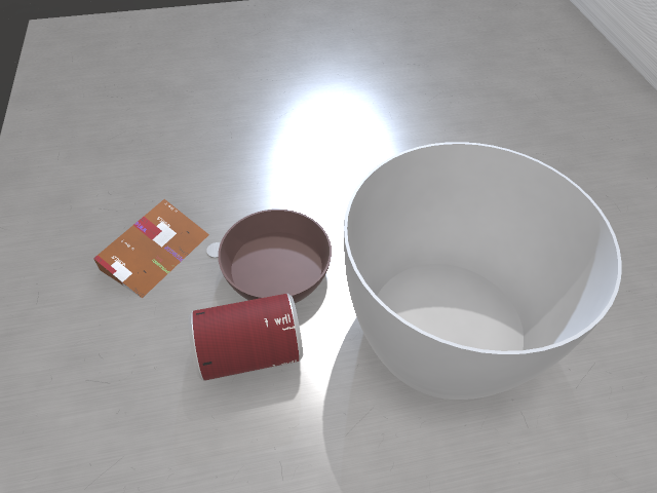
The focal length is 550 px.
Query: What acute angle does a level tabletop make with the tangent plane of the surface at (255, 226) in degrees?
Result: Roughly 72°.
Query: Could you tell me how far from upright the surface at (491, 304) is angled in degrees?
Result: Roughly 90°.
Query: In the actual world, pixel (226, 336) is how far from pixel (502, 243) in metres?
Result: Roughly 0.336 meters.
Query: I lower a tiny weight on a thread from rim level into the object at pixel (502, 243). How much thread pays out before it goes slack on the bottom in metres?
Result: Roughly 0.167 meters.
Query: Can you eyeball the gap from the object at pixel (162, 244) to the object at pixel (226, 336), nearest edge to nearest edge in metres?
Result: Roughly 0.095 meters.
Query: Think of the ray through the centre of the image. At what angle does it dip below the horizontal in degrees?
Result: Roughly 51°.
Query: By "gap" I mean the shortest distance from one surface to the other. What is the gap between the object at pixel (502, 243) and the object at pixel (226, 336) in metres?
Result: Roughly 0.058 meters.
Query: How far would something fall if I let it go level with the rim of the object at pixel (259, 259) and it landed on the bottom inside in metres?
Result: Roughly 0.032 meters.
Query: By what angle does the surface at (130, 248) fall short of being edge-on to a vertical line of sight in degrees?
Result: Roughly 72°.
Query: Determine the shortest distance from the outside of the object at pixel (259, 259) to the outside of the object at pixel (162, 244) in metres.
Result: Roughly 0.048 meters.
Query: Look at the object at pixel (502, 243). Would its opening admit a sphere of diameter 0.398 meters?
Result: No.
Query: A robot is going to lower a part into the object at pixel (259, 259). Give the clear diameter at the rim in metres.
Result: Roughly 0.131 meters.
